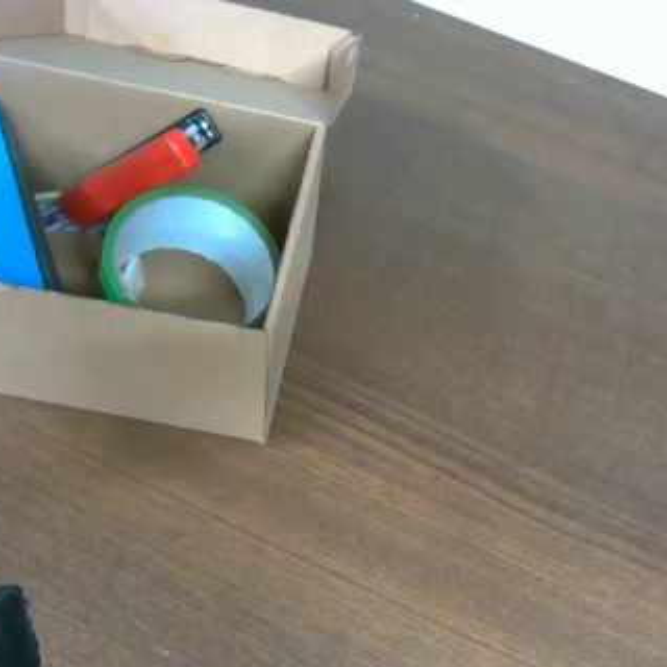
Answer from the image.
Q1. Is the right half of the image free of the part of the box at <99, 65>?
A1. yes

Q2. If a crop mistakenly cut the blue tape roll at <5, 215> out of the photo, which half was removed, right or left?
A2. left

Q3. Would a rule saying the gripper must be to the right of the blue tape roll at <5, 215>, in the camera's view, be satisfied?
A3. yes

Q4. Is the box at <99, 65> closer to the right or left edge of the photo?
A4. left

